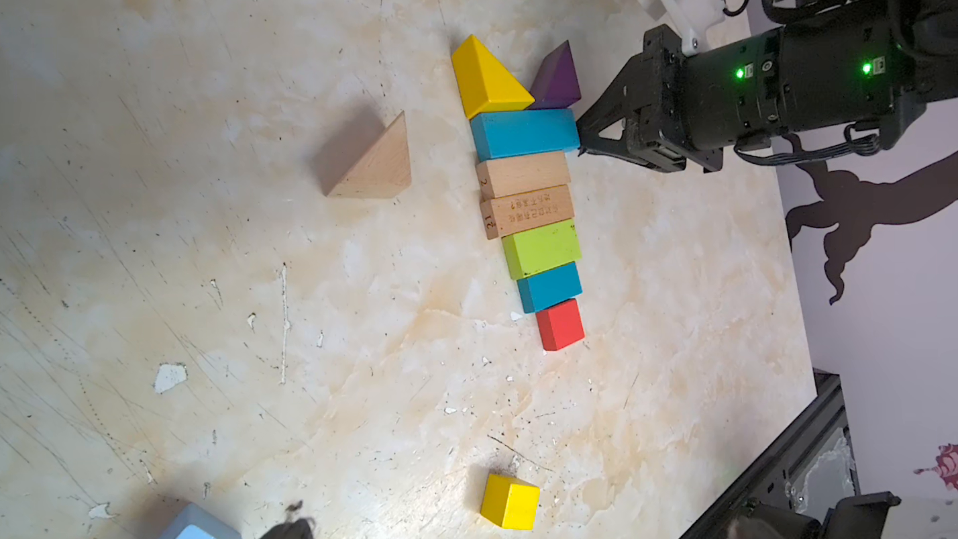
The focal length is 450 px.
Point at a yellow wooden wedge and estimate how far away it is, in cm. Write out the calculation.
Position in the image: (486, 76)
Edges: (452, 57), (503, 111)
Size in pixels = sqrt((503 - 452)^2 + (111 - 57)^2) = 74 px
Real size: about 5.0 cm
Distance from the camera = focal length * real size / size in pixels = 450 * 5.0 / 74 = 30.4 cm
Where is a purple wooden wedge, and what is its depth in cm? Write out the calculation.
Position in the image: (557, 76)
Edges: (552, 51), (555, 108)
Size in pixels = sqrt((555 - 552)^2 + (108 - 51)^2) = 57 px
Real size: about 4.3 cm
Distance from the camera = focal length * real size / size in pixels = 450 * 4.3 / 57 = 33.9 cm
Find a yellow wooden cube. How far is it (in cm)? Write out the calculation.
Position in the image: (510, 501)
Edges: (484, 497), (537, 509)
Size in pixels = sqrt((537 - 484)^2 + (509 - 497)^2) = 54 px
Real size: about 3.5 cm
Distance from the camera = focal length * real size / size in pixels = 450 * 3.5 / 54 = 29.2 cm
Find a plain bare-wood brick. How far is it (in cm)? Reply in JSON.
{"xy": [522, 174], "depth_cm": 32.1}
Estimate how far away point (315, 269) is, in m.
0.25
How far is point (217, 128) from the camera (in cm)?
22.3
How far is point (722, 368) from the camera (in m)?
0.48
